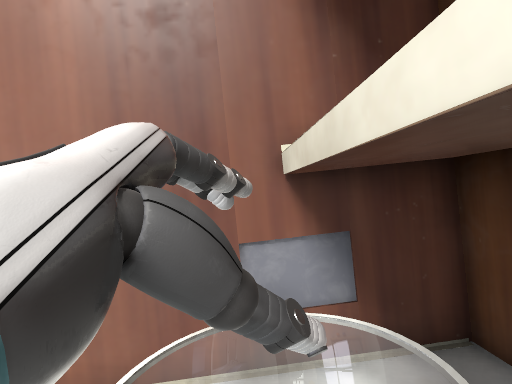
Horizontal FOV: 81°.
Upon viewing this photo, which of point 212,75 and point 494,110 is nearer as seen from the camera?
point 494,110

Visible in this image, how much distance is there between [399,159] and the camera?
0.917 feet

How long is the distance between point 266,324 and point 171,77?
30.5 cm

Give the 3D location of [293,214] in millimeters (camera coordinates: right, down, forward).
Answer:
(43, 26, 346)

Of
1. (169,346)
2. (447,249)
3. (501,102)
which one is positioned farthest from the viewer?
(447,249)

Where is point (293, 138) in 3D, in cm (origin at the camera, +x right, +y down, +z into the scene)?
(4.3, -6.2, 34.6)

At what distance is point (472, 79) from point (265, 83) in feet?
0.970

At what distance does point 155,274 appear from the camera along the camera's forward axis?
82mm

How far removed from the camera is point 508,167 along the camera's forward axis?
0.288 m

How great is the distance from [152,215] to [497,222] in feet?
1.174

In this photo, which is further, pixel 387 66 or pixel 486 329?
pixel 486 329

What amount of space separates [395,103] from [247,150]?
0.818ft

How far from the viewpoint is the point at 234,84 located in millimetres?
341

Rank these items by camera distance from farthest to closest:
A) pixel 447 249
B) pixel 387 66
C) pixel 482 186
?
pixel 447 249 → pixel 482 186 → pixel 387 66

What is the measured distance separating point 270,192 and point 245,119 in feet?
0.290

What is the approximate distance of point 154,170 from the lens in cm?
10.5

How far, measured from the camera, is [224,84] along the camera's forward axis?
1.118ft

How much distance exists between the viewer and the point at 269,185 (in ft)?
1.128

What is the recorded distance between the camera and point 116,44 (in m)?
0.333

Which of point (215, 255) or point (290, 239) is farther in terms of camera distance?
point (290, 239)

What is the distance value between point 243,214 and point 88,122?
200 mm

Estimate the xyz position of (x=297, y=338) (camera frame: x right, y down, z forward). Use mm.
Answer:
(16, 58, 119)

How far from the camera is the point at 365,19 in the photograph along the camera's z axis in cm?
35.1
